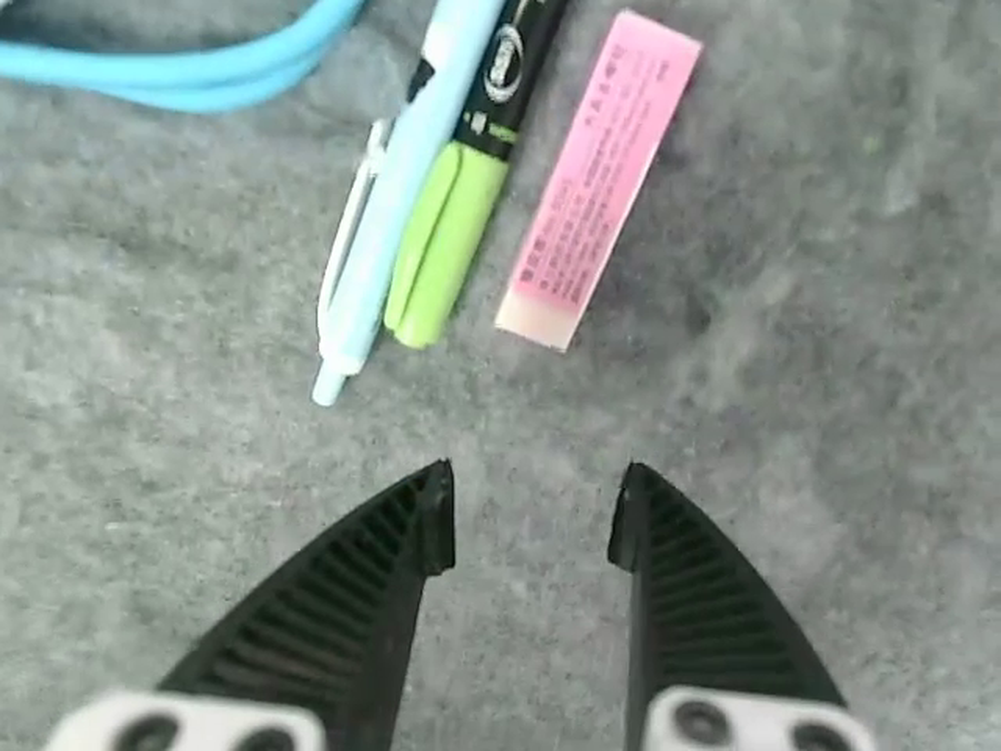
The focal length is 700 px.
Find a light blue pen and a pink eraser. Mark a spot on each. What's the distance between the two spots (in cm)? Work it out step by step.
Light blue pen: at (383, 235), depth ~ 14.4 cm
Pink eraser: at (598, 174), depth ~ 13.2 cm
Gap across the image ~ 4.3 cm
Depth gap = 14.4 - 13.2 = 1.2 cm
Total distance = sqrt(gap across the image**2 + depth gap**2) = sqrt(4.3**2 + 1.2**2) = 4.5 cm
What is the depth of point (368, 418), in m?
0.161
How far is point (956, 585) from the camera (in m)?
0.176
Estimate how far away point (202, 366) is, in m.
0.157
